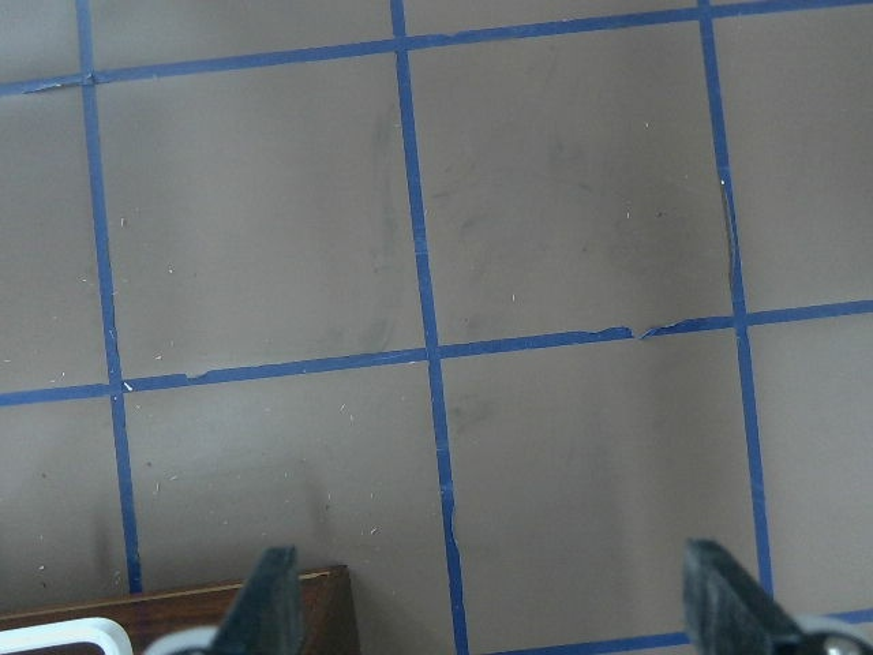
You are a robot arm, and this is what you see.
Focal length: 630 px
> Determine whether the handle at (104, 633) is positioned to the right of the gripper in the frame.
no
> Tell me the up/down offset of the handle at (104, 633) relative to the end effector's line of sight in the wrist image.
down by 13.1 centimeters
> Quick one: depth of the handle at (104, 633)?
about 35.1 centimeters
